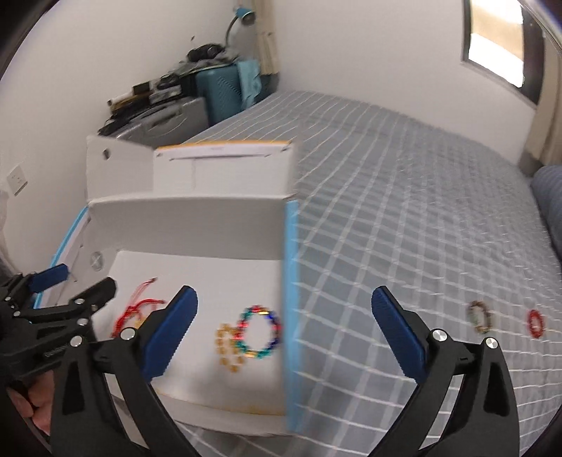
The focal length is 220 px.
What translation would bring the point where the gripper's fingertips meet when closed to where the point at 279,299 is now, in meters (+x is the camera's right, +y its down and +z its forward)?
(-0.011, 0.060, 0.155)

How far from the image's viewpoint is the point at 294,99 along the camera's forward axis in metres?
0.964

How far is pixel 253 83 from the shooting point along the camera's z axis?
2.968ft

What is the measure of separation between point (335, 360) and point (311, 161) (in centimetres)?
50.0

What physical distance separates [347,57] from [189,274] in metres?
1.157

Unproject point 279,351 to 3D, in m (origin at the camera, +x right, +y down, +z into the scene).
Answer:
(-0.010, 0.149, 0.234)

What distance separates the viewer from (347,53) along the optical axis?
791 mm

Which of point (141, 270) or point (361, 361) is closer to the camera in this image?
point (361, 361)

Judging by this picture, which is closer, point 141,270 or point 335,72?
point 141,270

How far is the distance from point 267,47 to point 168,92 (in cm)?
56.8

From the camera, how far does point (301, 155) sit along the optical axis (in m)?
0.608

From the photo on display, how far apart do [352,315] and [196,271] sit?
0.237 meters

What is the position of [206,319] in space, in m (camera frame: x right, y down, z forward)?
(-0.108, 0.121, 0.258)

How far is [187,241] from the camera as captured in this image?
0.994ft

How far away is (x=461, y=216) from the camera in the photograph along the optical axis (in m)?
0.435

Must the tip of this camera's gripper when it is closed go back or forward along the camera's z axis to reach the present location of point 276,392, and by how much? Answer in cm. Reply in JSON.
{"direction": "forward", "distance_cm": 6.9}

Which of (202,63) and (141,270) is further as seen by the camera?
(202,63)

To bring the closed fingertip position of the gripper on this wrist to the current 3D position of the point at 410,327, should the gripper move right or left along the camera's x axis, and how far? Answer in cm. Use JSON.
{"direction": "right", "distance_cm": 4.9}

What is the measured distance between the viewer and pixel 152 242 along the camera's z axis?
30.6 cm

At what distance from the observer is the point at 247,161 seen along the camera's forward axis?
0.458 meters

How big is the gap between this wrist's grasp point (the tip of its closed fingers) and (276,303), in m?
0.164

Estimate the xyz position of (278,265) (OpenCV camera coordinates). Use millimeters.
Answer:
(-13, 55, 323)

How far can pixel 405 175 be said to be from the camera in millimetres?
555

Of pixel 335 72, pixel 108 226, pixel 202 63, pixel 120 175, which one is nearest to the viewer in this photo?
pixel 108 226

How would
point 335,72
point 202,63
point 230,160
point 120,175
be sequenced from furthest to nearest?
point 335,72
point 202,63
point 230,160
point 120,175

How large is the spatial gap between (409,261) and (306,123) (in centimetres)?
70.0

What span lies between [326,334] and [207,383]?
16.2 centimetres
